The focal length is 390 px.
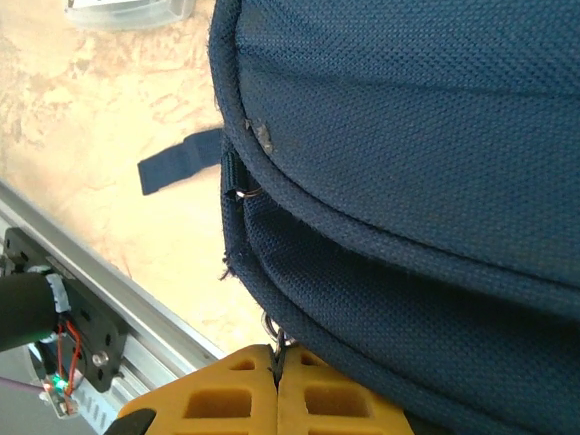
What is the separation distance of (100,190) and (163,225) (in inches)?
3.20

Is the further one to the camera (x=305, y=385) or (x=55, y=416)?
(x=55, y=416)

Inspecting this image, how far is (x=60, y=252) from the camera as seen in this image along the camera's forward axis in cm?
35.3

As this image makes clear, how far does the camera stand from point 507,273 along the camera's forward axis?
0.210 feet

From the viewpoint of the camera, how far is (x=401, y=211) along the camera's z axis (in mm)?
72

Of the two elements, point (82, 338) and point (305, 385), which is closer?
point (305, 385)

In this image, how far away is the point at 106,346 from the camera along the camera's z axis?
31.3 centimetres

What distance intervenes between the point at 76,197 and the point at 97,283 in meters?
0.08

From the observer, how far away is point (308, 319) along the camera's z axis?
7.8cm

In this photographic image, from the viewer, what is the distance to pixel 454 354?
0.07 metres

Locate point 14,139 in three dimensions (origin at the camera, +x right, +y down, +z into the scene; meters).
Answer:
(-0.287, -0.081, 0.397)

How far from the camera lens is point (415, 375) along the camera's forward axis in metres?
0.07

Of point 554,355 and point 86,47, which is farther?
point 86,47

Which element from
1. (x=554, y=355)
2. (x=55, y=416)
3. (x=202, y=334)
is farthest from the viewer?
(x=55, y=416)

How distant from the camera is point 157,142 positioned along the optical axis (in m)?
0.28

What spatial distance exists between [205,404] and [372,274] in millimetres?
40

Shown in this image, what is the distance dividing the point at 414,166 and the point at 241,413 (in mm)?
55

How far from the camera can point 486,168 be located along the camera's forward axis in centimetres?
6.8

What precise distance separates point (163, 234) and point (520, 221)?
254 millimetres

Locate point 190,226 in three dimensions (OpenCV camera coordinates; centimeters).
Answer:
(-6.8, 0.6, 26.7)

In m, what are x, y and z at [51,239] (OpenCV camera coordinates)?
(-0.227, 0.021, 0.364)

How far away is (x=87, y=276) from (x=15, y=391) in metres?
0.23

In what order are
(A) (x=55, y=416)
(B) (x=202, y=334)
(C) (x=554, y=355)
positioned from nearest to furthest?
(C) (x=554, y=355)
(B) (x=202, y=334)
(A) (x=55, y=416)
